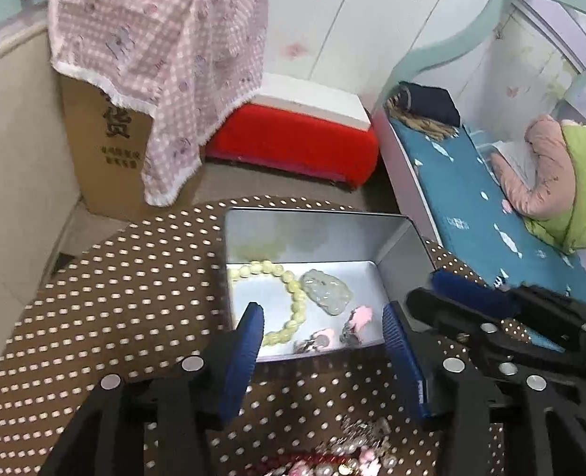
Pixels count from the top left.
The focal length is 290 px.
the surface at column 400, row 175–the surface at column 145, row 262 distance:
107.3 centimeters
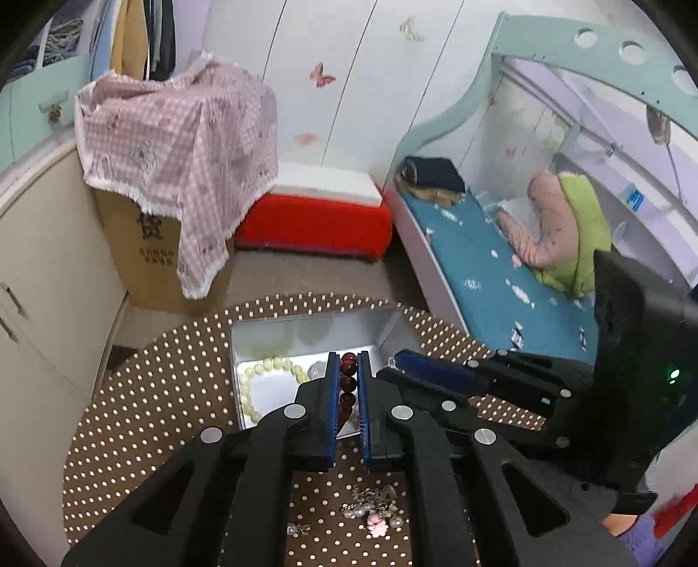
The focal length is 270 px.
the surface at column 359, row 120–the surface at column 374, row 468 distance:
146.5 centimeters
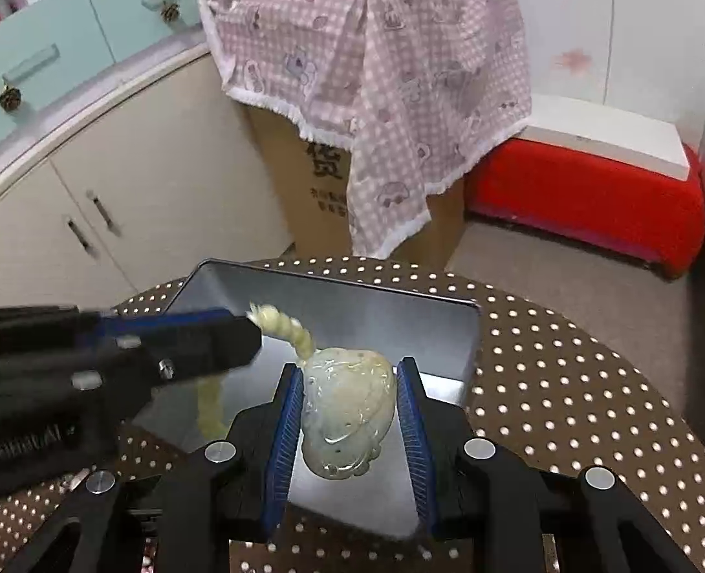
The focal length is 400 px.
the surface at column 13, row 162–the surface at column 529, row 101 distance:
132.0 centimeters
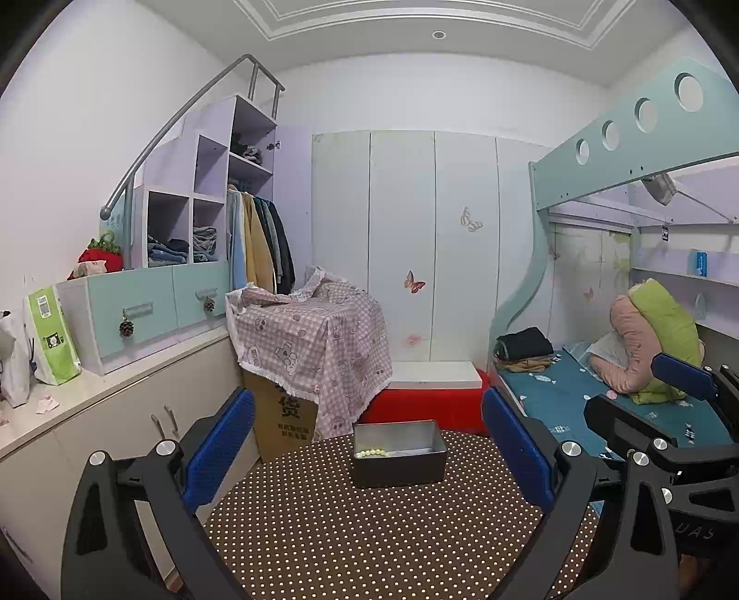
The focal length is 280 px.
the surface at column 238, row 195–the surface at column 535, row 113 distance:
194.2 centimeters
